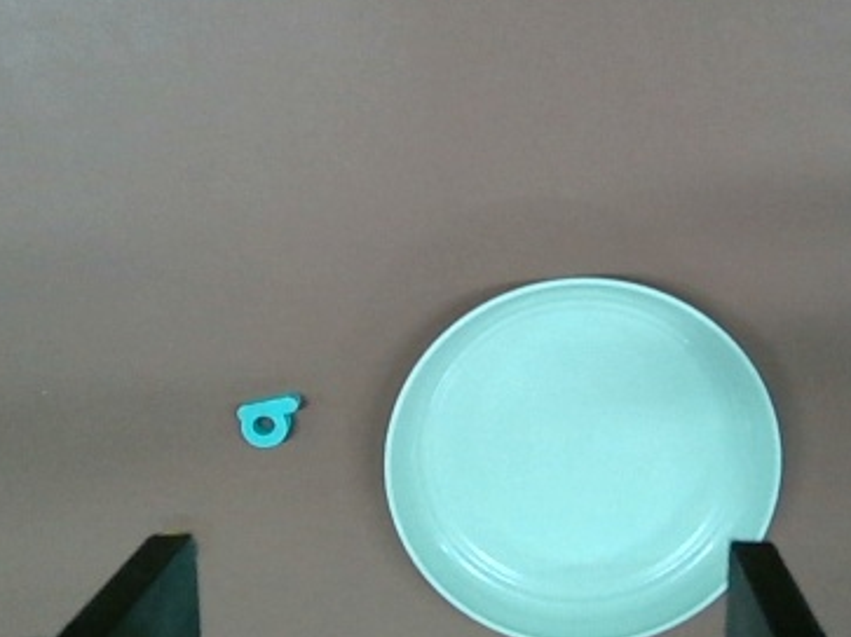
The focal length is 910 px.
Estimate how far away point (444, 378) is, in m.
0.460
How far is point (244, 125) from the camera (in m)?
0.447
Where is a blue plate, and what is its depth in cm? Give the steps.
Location: (584, 443)
Edges: (468, 615), (693, 309)
Apparent size = sqrt((693 - 468)^2 + (615 - 309)^2) = 380 px
Actual size: about 19.7 cm
Distance from the camera = focal length * actual size / apparent size = 910 * 19.7 / 380 = 47.2 cm
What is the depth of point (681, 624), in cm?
49.5
